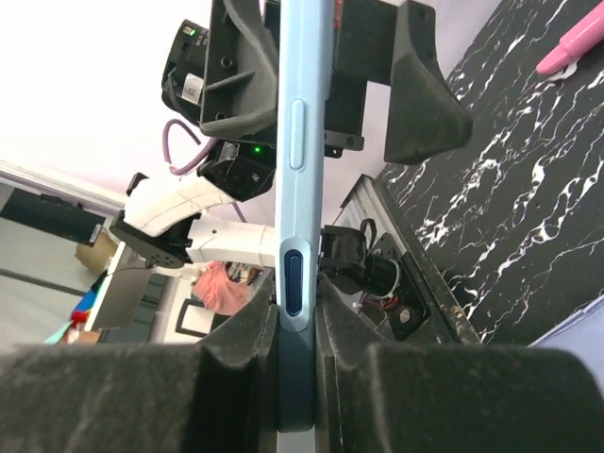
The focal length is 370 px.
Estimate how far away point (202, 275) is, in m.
1.512
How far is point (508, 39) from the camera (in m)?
0.557
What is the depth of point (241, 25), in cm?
17.0
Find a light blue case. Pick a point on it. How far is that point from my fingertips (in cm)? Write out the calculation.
Where the fingertips would meet: at (298, 279), depth ≈ 14.9 cm
Light blue case: at (307, 19), depth ≈ 9.2 cm
Forward = object depth − fingertip depth = 9.2 − 14.9 = -5.7 cm
Right of the fingertips ≈ 0.3 cm
Down from the fingertips ≈ -7.3 cm
Total distance = √(forward² + right² + down²) = √((-5.7)² + 0.3² + (-7.3)²) = 9.3 cm
